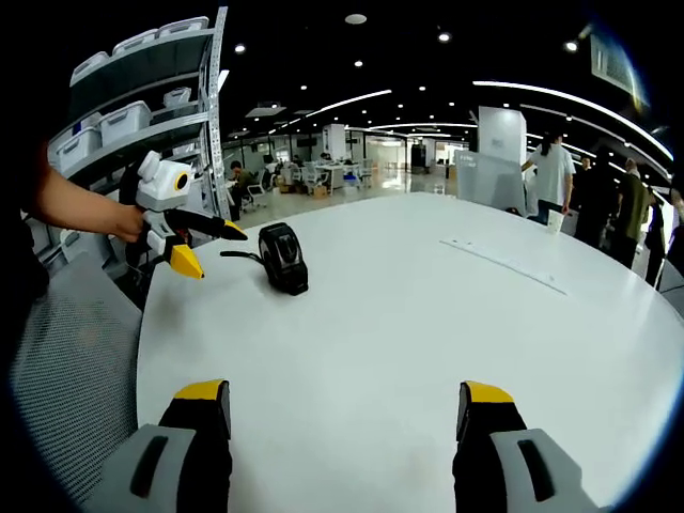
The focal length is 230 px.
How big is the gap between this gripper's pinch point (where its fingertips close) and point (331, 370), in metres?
0.072

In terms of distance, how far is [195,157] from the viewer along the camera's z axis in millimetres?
1515

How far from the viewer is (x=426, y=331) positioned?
22.6 centimetres

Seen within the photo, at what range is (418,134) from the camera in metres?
4.517

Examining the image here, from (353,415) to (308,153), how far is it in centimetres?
580.1

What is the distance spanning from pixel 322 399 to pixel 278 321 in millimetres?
115

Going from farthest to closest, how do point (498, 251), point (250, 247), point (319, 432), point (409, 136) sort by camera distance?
point (409, 136) → point (250, 247) → point (498, 251) → point (319, 432)

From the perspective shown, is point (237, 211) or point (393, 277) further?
point (237, 211)

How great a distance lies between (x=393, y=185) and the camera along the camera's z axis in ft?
14.277

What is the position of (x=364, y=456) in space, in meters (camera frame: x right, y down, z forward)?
(0.014, 0.128, 0.118)

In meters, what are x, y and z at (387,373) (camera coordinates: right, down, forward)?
(0.038, 0.090, 0.184)

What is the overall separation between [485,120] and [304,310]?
5.389 metres

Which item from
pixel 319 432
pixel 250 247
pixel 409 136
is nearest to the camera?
pixel 319 432

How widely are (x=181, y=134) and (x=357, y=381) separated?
1320 mm

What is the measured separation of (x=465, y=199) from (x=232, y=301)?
109.1 cm

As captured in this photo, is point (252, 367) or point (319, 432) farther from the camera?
point (252, 367)

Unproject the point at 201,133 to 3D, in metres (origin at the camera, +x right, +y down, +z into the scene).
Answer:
(-0.837, -0.815, 0.938)

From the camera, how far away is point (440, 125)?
433.0 centimetres

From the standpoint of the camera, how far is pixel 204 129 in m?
0.924

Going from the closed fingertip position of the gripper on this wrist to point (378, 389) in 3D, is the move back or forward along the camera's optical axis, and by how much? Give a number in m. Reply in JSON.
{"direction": "forward", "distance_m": 0.045}

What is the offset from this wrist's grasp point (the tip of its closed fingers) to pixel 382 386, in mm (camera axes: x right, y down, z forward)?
(28, 35, 47)

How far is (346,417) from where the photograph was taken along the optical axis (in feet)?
0.486

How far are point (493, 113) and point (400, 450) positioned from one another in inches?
216.64

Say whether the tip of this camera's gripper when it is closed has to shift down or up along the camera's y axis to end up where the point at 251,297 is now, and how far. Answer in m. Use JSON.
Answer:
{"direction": "up", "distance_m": 0.027}

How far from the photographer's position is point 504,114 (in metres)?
2.915

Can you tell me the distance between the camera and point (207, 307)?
0.276 metres

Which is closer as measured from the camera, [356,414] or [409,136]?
[356,414]
